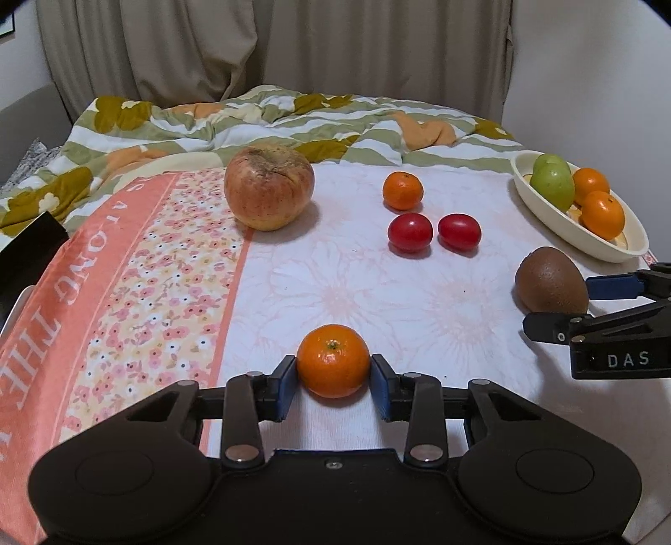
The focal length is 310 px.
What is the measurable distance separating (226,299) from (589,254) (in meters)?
0.328

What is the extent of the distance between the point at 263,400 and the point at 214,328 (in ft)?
0.320

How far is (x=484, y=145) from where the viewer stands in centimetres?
81.1

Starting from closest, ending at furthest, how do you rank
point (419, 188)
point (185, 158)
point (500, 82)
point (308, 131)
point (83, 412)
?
point (83, 412) → point (419, 188) → point (185, 158) → point (308, 131) → point (500, 82)

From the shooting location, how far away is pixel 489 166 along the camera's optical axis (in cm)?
73.5

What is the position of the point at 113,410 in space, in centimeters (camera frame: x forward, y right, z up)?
(14.4, -13.3, -7.1)

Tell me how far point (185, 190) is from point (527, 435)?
1.129 feet

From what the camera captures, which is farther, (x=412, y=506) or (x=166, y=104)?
(x=166, y=104)

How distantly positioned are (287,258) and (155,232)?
5.28 inches

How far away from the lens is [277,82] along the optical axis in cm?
114.8

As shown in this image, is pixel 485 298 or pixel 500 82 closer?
pixel 485 298

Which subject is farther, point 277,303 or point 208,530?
point 277,303

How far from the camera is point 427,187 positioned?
0.298 m

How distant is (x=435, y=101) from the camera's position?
1.248 meters

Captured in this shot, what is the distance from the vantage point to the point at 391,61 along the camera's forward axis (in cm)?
108.9

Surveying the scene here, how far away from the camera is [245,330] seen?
0.186 meters

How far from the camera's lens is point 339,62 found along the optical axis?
43.43 inches

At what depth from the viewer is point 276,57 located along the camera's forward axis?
3.432ft

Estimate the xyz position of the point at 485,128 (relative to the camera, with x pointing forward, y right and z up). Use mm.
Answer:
(913, 537, 583)

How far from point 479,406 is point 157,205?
0.322 metres

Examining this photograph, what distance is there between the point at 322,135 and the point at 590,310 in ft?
2.610

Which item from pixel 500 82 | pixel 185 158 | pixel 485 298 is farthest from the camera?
pixel 500 82

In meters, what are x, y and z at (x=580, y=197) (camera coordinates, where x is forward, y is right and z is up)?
(0.282, 0.298, 0.115)
